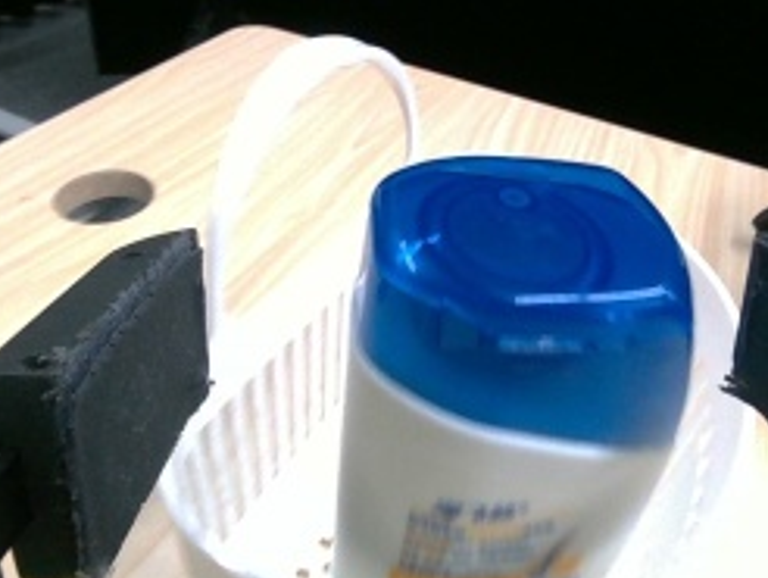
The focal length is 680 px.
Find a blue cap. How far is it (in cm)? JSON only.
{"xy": [526, 307], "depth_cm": 8.3}
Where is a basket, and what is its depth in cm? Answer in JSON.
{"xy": [248, 479], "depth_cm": 18.7}
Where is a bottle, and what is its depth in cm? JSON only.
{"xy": [516, 392], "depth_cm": 8.6}
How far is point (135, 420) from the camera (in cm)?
7.7
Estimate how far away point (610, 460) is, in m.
0.096
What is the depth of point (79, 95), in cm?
171.5
